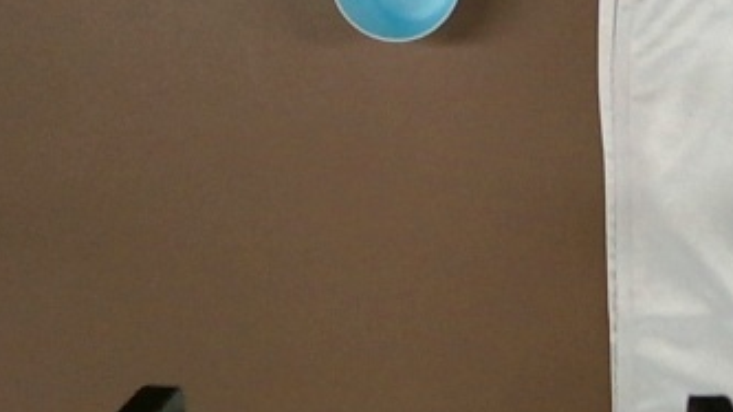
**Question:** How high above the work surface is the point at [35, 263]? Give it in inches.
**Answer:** approximately 0.0 inches

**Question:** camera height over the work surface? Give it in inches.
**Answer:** approximately 22.9 inches

